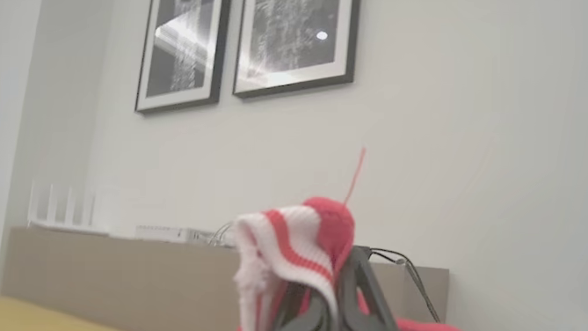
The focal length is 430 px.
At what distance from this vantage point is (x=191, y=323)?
972 mm

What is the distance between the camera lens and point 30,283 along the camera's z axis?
4.855 ft

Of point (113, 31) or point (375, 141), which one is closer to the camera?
point (375, 141)

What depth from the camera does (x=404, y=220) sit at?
959mm

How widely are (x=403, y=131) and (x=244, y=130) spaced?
51.9cm

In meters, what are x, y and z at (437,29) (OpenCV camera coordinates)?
(0.336, -0.320, 1.018)

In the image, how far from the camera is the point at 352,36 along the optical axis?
1.15 meters

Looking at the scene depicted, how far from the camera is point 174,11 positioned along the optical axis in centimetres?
169.8

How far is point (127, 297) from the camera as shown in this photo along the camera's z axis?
1139 millimetres

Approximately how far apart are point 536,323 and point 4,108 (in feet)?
6.72

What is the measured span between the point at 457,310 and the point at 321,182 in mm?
457

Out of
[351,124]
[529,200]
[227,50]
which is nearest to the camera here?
[529,200]

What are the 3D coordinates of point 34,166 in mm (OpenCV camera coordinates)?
(-1004, 8, 1730)

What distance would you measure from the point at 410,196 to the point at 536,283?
1.026 ft

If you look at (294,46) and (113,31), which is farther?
(113,31)

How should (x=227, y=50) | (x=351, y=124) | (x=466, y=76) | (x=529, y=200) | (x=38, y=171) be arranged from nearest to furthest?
(x=529, y=200) → (x=466, y=76) → (x=351, y=124) → (x=227, y=50) → (x=38, y=171)

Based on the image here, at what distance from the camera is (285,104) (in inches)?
49.51

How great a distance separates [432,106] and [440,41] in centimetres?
15.6

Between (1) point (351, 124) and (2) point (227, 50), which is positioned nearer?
(1) point (351, 124)

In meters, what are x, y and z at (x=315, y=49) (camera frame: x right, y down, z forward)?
(0.057, -0.315, 1.205)

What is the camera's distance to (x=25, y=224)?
1.67 meters

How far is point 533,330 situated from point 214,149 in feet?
3.32

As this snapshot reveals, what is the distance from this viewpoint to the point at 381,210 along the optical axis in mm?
1000
